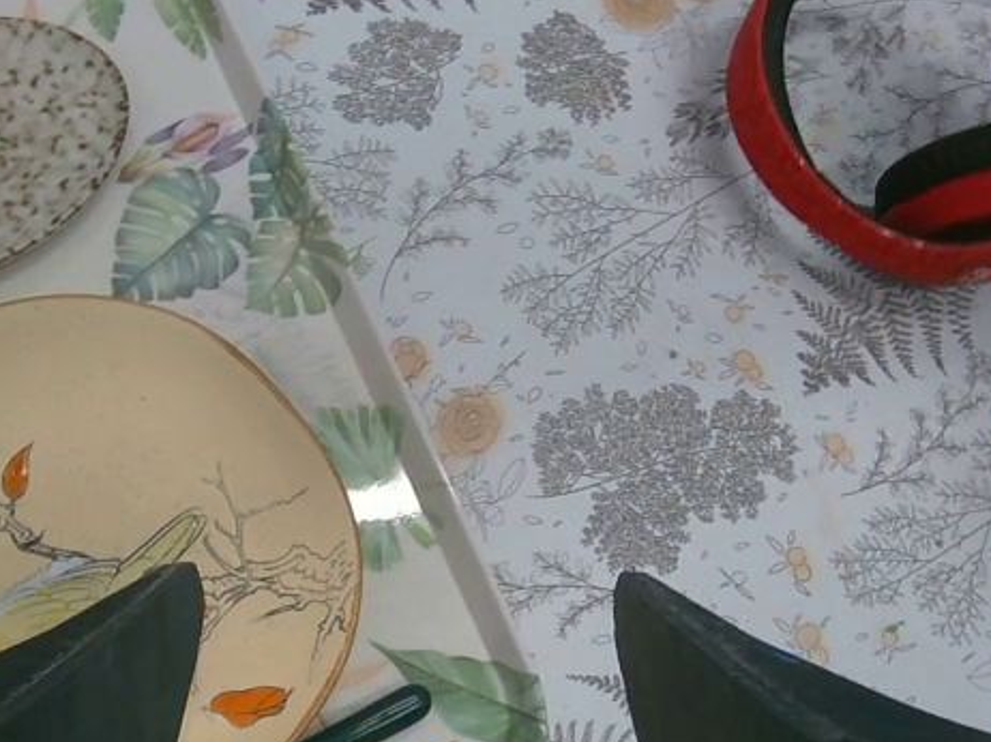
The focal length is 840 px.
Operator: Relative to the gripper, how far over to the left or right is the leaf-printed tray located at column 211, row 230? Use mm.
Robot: Left 86 millimeters
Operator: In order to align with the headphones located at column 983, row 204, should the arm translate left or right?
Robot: Right
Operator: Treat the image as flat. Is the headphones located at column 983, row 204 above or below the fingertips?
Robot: Above
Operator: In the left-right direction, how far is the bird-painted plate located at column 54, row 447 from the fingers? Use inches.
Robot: Left 5.3 inches
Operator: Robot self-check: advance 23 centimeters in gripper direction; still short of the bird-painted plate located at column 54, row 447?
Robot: No
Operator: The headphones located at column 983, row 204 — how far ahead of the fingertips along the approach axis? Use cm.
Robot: About 24.4 centimeters
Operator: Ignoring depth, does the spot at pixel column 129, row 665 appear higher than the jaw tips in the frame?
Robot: No
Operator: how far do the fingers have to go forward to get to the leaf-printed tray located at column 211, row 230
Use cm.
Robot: About 23.2 centimeters
